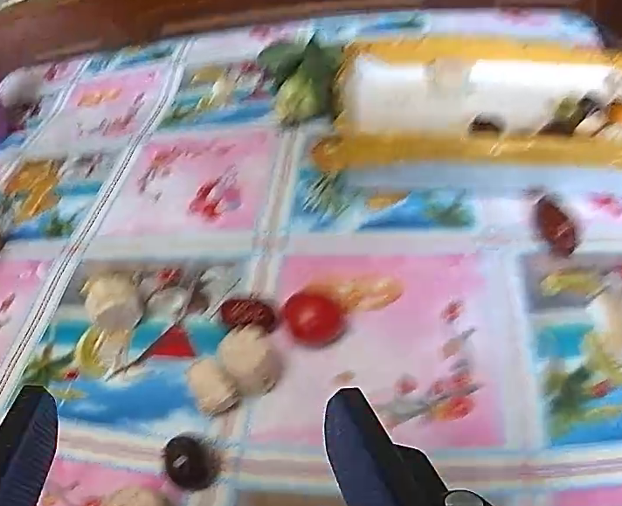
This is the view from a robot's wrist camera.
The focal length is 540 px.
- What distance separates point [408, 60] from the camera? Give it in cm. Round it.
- about 48 centimeters
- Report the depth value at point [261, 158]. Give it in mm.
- about 422 millimeters
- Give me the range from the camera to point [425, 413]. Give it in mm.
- about 247 millimeters
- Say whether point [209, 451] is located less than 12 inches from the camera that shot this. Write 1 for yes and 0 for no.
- 1
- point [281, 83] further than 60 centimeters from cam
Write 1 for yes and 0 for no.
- 0
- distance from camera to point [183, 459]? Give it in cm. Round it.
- about 22 centimeters
